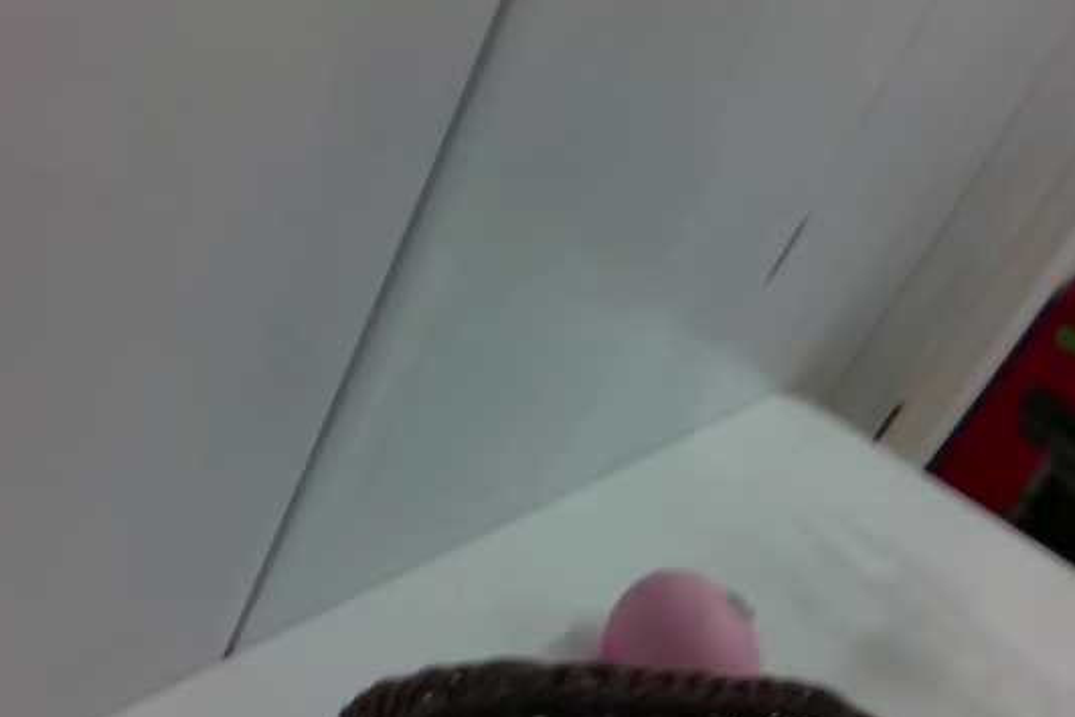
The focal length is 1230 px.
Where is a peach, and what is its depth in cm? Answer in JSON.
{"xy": [679, 622], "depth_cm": 49.5}
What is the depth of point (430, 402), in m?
0.451
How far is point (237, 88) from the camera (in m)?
0.280
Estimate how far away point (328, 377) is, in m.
0.384
